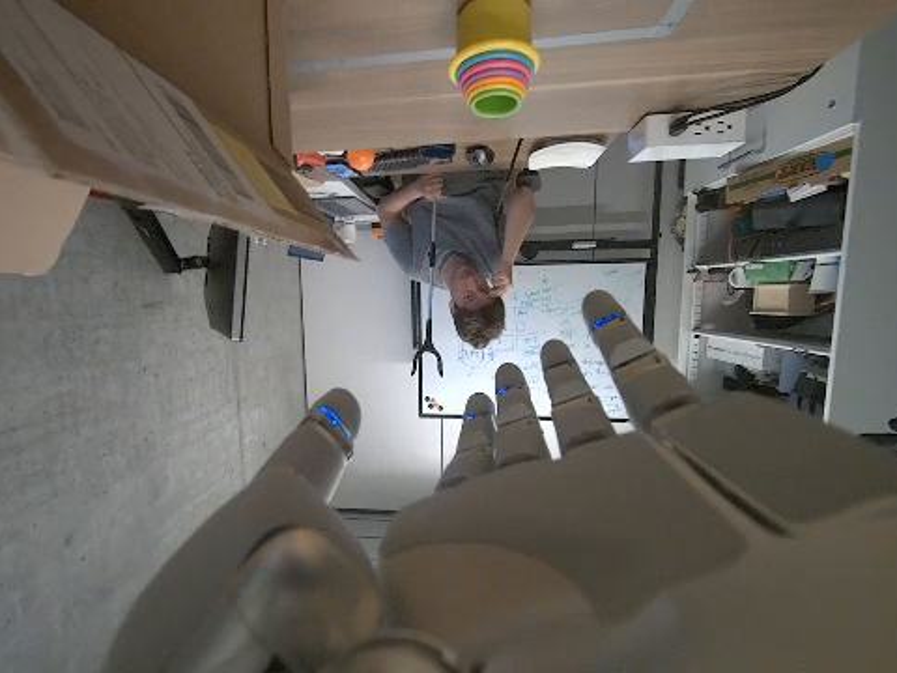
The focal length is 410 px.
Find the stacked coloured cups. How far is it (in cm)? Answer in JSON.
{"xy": [494, 68], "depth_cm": 37.3}
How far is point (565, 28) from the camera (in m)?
0.416
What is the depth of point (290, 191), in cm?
33.4
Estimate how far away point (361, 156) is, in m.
1.115
